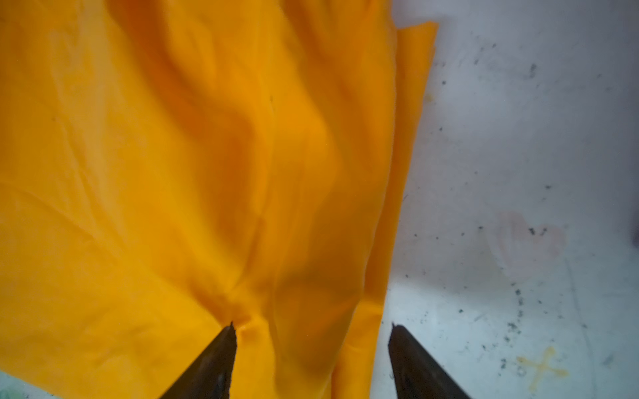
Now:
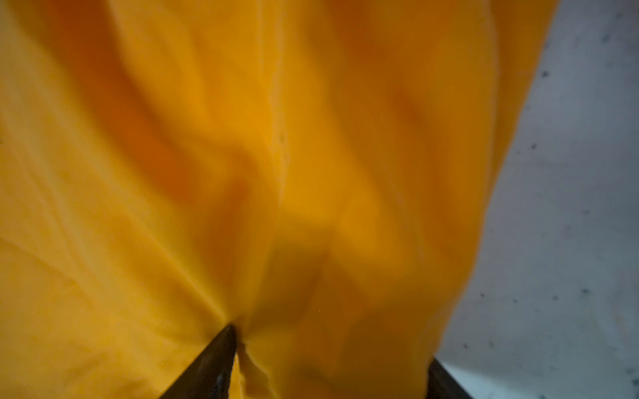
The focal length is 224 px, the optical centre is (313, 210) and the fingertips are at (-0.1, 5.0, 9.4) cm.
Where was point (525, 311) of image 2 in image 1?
[444, 245]
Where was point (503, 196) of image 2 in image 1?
[424, 163]
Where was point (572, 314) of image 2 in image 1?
[473, 244]
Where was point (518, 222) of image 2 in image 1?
[435, 181]
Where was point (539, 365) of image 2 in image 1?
[456, 285]
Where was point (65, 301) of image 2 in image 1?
[83, 254]
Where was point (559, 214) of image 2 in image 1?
[460, 175]
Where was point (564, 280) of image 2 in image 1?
[467, 221]
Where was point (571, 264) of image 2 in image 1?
[470, 209]
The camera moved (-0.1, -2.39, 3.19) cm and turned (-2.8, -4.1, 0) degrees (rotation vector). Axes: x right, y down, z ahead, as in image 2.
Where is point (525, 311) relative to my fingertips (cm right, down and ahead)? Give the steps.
In image 1: (444, 245)
Lens distortion: small
Corrected for the turn = (444, 245) rotated by (2.8, 4.1, 0) degrees = (466, 235)
Parallax in y = 235 - 311 = -76 px
Pixels from centre = 235 - 210 = 25 px
Depth = (focal length * move down - pixels from centre * move ahead) / parallax = (224 * (-2.39) - 25 * 3.19) / (-76) = (-535.36 - 79.75) / (-76) = -615.11 / (-76) = 8.1 cm
Right of the camera ~ 7.7 cm
Down from the camera ~ 3.4 cm
Offset = (right, down, depth) - fingertips = (7.7, 3.4, 8.1) - (-0.1, 5.0, 9.4) = (7.8, -1.6, -1.3) cm
Would the fingertips close on that exact spot? no
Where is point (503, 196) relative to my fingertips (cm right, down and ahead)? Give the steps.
In image 1: (424, 163)
Lens distortion: small
Corrected for the turn = (424, 163) rotated by (2.8, 4.1, 0) degrees = (446, 149)
Parallax in x = 446 - 503 = -57 px
Pixels from centre = 446 - 313 = 133 px
Depth = (focal length * move right - pixels from centre * move ahead) / parallax = (224 * (-0.1) - 133 * 3.19) / (-57) = (-22.4 - 424.27) / (-57) = -446.67 / (-57) = 7.8 cm
Right of the camera = (x - centre x) * depth / focal length = (503 - 313) * 7.8 / 224 = 6.6 cm
Down from the camera = (y - centre y) * depth / focal length = (196 - 210) * 7.8 / 224 = -0.5 cm
Offset = (right, down, depth) - fingertips = (6.6, -0.5, 7.8) - (-0.1, 5.0, 9.4) = (6.7, -5.5, -1.6) cm
Would the fingertips close on that exact spot? no
